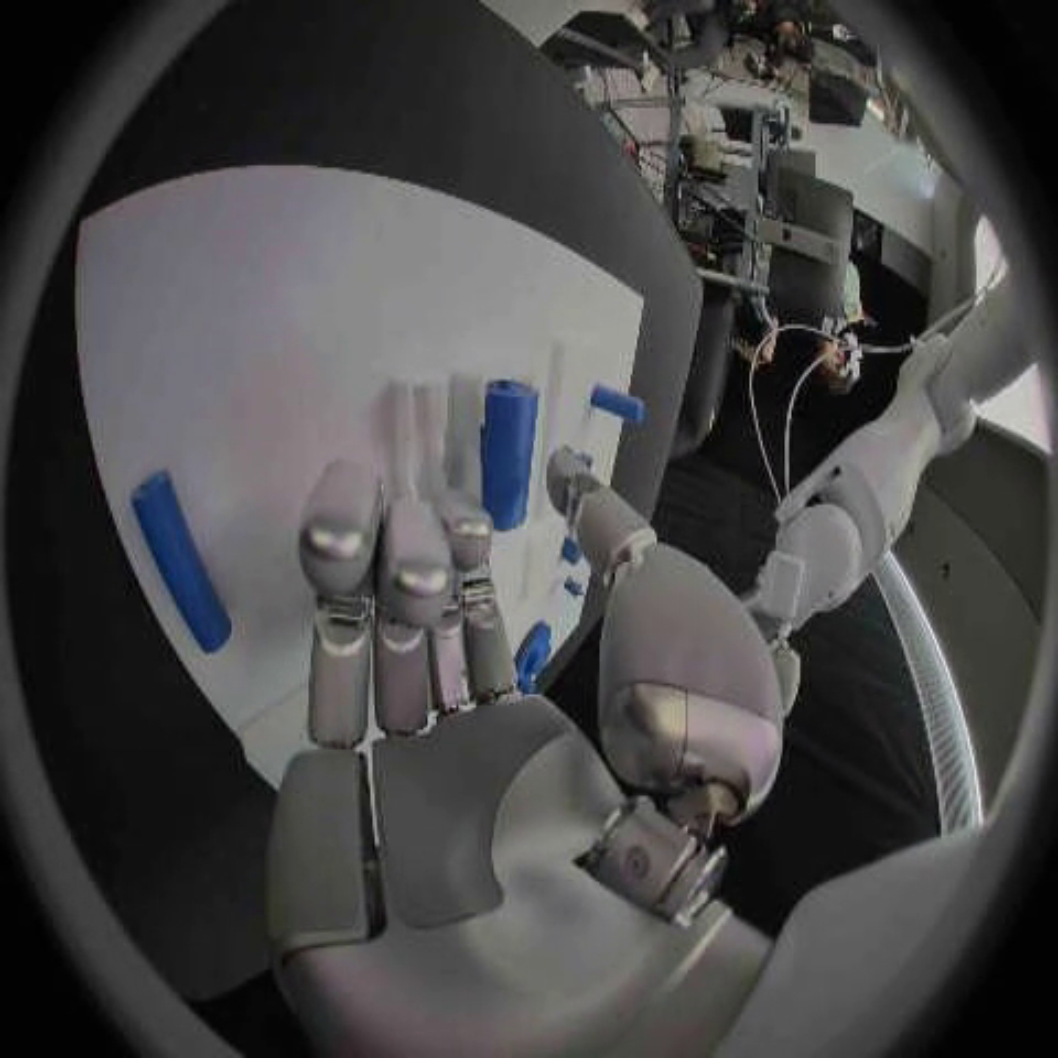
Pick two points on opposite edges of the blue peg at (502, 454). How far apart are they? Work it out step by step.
True size ≈ 2.4 cm
Edges: (481, 452), (531, 458)
Size in the image = √((531 − 481)² + (458 − 452)²) = 50 px
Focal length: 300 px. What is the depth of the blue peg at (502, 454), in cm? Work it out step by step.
Distance = focal length × true size ÷ size in the image = 300 × 2.4 ÷ 50 = 14.4 cm
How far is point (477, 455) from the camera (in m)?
0.15
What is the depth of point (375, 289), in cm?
8.6
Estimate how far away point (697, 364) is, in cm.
113.1
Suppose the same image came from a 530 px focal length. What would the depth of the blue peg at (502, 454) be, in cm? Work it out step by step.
Distance = focal length × true size ÷ size in the image = 530 × 2.4 ÷ 50 = 25.4 cm
